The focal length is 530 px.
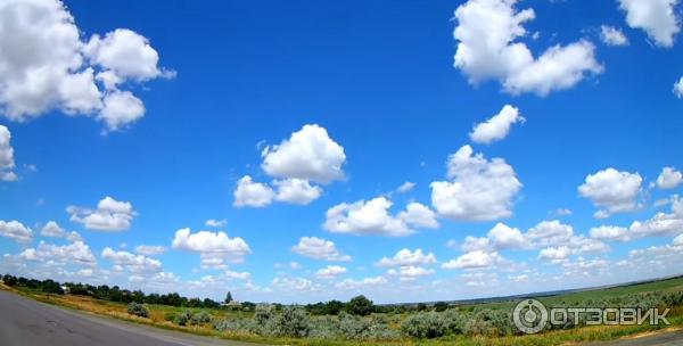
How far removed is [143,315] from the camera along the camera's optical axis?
3054 inches

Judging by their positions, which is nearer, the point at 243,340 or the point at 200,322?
the point at 243,340

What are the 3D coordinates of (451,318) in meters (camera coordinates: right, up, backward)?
(9.43, -12.45, -45.12)

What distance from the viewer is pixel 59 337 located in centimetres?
2352

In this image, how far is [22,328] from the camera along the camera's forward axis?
88.1ft

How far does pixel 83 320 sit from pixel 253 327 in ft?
43.2

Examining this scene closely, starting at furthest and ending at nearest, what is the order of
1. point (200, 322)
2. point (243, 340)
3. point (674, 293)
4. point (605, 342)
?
1. point (200, 322)
2. point (674, 293)
3. point (243, 340)
4. point (605, 342)

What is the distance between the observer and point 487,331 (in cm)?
3869

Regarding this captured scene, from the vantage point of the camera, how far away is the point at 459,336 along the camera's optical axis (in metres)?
37.5

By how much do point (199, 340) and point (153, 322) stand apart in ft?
65.7

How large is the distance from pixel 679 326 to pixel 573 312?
12414 mm

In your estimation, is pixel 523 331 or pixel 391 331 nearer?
pixel 523 331

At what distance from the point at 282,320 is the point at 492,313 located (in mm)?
17343

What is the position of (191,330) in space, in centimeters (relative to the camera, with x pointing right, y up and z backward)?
(-1041, -1096, -3656)

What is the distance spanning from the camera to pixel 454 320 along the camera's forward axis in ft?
146

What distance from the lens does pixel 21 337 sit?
2205 centimetres

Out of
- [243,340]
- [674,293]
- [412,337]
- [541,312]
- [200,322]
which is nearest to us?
[243,340]

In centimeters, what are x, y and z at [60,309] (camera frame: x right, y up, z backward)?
(-3378, -1638, -6331)

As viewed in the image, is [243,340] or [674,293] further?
[674,293]

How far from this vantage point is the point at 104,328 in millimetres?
32562

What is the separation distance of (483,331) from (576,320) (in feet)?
23.4

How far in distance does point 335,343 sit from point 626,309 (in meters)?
20.6

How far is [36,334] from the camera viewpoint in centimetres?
2442
